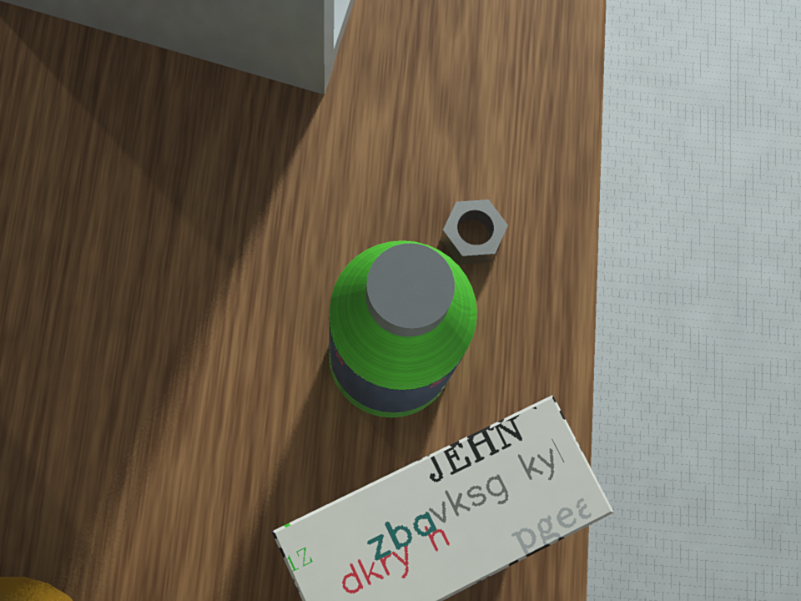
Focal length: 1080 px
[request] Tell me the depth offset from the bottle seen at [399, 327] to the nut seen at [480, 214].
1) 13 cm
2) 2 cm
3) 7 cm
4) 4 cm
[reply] 1) 13 cm
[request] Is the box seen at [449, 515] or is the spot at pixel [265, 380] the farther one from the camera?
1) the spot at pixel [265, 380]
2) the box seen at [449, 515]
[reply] 1) the spot at pixel [265, 380]
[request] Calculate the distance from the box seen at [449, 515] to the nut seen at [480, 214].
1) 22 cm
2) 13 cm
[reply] 1) 22 cm
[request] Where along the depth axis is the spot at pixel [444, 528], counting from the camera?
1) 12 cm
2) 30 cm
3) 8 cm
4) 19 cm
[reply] 2) 30 cm
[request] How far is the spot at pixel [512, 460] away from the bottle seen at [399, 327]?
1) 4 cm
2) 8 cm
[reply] 2) 8 cm
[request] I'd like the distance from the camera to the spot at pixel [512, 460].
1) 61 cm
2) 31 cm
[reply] 2) 31 cm
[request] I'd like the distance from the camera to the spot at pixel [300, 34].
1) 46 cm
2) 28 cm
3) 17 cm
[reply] 1) 46 cm
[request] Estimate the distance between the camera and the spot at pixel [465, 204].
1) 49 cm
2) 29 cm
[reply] 1) 49 cm
